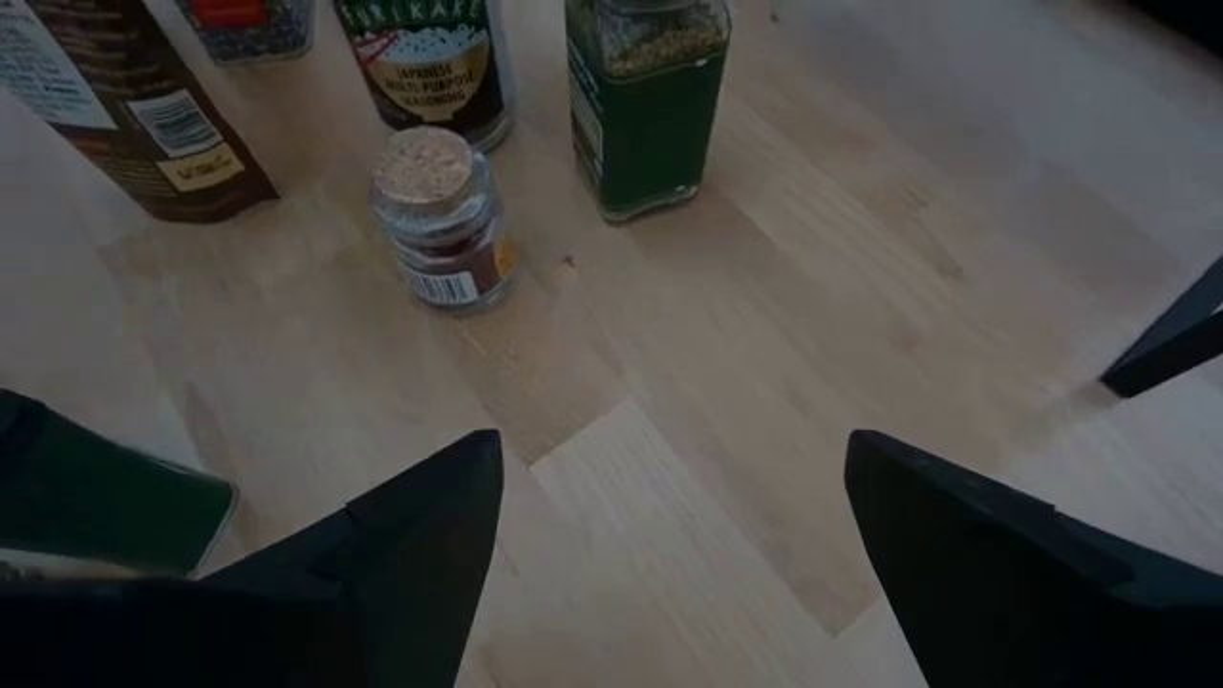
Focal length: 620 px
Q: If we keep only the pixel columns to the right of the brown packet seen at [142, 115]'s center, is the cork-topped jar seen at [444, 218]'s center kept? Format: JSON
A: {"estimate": "yes"}
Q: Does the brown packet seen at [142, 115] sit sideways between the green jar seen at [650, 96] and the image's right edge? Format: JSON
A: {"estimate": "no"}
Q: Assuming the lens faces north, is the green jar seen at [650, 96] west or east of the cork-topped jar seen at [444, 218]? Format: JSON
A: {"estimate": "east"}
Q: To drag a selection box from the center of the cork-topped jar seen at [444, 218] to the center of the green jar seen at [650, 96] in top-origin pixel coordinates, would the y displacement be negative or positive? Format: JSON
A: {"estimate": "negative"}
